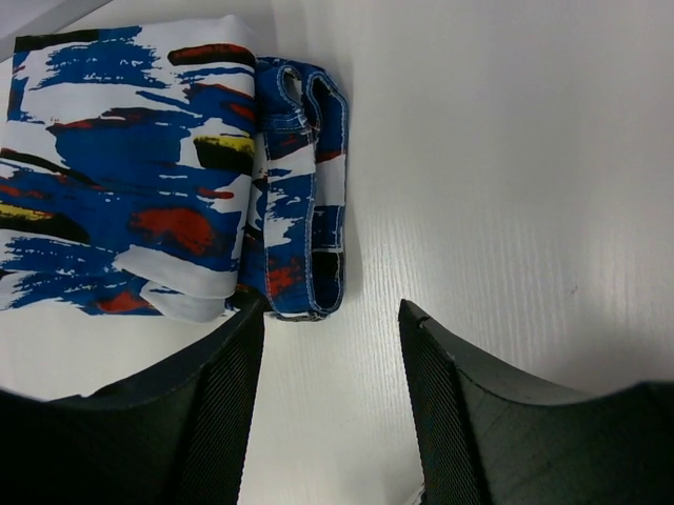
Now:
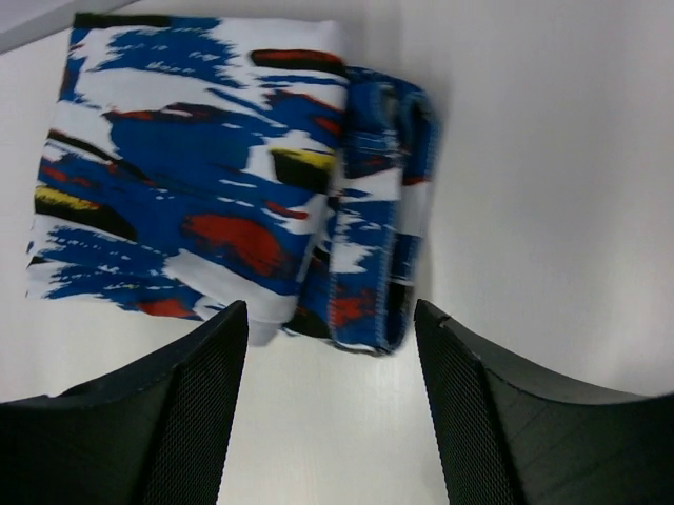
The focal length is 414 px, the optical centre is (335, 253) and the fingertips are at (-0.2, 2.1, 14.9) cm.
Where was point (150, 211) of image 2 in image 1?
[100, 214]
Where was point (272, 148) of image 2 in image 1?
[194, 138]
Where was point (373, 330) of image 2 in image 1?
[305, 295]
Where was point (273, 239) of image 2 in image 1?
[205, 221]
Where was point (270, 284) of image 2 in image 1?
[204, 262]
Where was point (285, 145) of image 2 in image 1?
[205, 133]
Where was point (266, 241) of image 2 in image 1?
[201, 224]
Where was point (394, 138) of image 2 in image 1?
[301, 115]
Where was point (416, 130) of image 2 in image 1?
[322, 107]
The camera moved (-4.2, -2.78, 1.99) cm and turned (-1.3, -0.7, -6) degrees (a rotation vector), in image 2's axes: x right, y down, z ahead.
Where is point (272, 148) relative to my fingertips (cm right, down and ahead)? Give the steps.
Match in image 1: (194, 138)
Lens distortion: small
With the camera's turn undone = (194, 138) rotated by (1.3, 0.7, 6) degrees = (212, 114)
Shift in x = 212 − 272 = -60 px
Pixels from centre = 212 − 335 = -123 px
Depth = (focal length × move right − pixels from centre × move ahead) ÷ shift = (414 × (-4.2) − (-123) × 1.99) ÷ (-60) = (-1738.8 − (-244.77)) ÷ (-60) = -1494.03 ÷ (-60) = 24.9 cm
Right of the camera = (x − centre x) × depth ÷ focal length = (272 − 335) × 24.9 ÷ 414 = -3.8 cm
Down from the camera = (y − centre y) × depth ÷ focal length = (148 − 253) × 24.9 ÷ 414 = -6.3 cm
Offset = (right, down, depth) − fingertips = (-3.8, -6.3, 24.9) − (-0.2, 2.1, 14.9) = (-3.6, -8.4, 10.0) cm
Between the fingers? no
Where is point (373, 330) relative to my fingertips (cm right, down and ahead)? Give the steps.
Match in image 1: (305, 295)
Lens distortion: small
With the camera's turn undone = (305, 295) rotated by (1.3, 0.7, 6) degrees = (306, 282)
Shift in x = 306 − 373 = -67 px
Pixels from centre = 306 − 335 = -29 px
Depth = (focal length × move right − pixels from centre × move ahead) ÷ shift = (414 × (-4.2) − (-29) × 1.99) ÷ (-67) = (-1738.8 − (-57.71)) ÷ (-67) = -1681.09 ÷ (-67) = 25.1 cm
Right of the camera = (x − centre x) × depth ÷ focal length = (373 − 335) × 25.1 ÷ 414 = 2.3 cm
Down from the camera = (y − centre y) × depth ÷ focal length = (330 − 253) × 25.1 ÷ 414 = 4.7 cm
Offset = (right, down, depth) − fingertips = (2.3, 4.7, 25.1) − (-0.2, 2.1, 14.9) = (2.5, 2.6, 10.2) cm
Between the fingers? no
